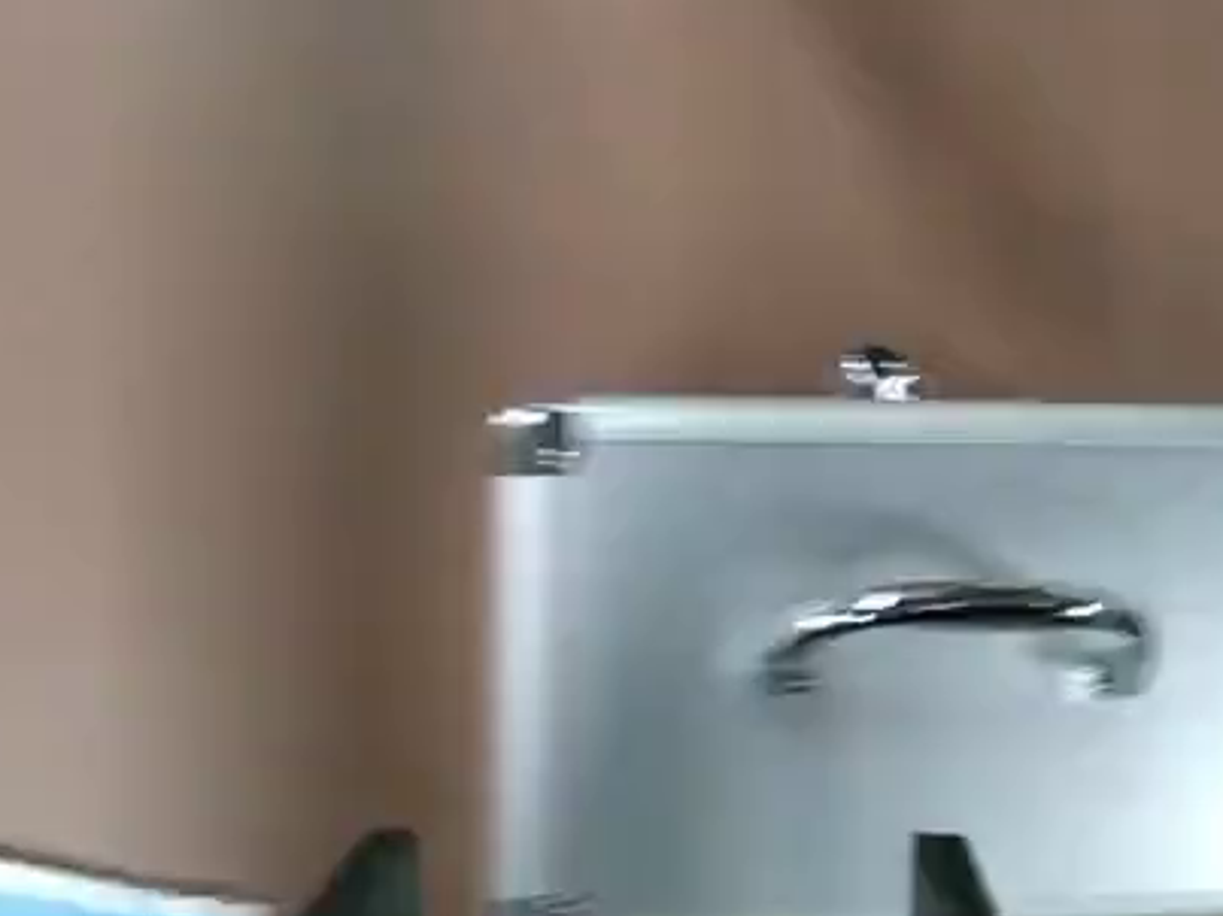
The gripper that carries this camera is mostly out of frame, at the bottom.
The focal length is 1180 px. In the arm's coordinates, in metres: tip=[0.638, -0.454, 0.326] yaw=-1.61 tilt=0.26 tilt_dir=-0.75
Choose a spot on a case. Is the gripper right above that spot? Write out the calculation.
Case: at (635, 662)
Where the gripper would land: (607, 720)
Gap right in the image ≈ 0.008 m
Gap up in the image ≈ 0.015 m
Image right, in the arm's axes = (cos(yaw), sin(yaw)) = (cos(-1.61), sin(-1.61)) = (-0.039, -0.999)
Image up, in the arm's axes = (-sin(yaw), cos(yaw)) = (0.999, -0.039)
Move = gap right × image right + gap up × image up = 0.008 × (-0.039, -0.999) + 0.015 × (0.999, -0.039) = (0.015, -0.009) m
Goal = tip + move = (0.638, -0.454) + (0.015, -0.009) = (0.653, -0.463) m
Distance to move = √(0.015² + (-0.009)²) = 0.017 m
Lined up (within 0.02 m)? 0.017 < 0.02, so yes
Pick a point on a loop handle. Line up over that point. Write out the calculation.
Loop handle: at (957, 605)
Where the gripper would land: (607, 720)
Gap right in the image ≈ 0.097 m
Gap up in the image ≈ 0.031 m
Image right, in the arm's axes = (cos(yaw), sin(yaw)) = (cos(-1.61), sin(-1.61)) = (-0.039, -0.999)
Image up, in the arm's axes = (-sin(yaw), cos(yaw)) = (0.999, -0.039)
Move = gap right × image right + gap up × image up = 0.097 × (-0.039, -0.999) + 0.031 × (0.999, -0.039) = (0.027, -0.098) m
Goal = tip + move = (0.638, -0.454) + (0.027, -0.098) = (0.665, -0.552) m
Distance to move = √(0.027² + (-0.098)²) = 0.102 m
Already lined up (within 0.02 m)? 0.102 ≥ 0.02, so no
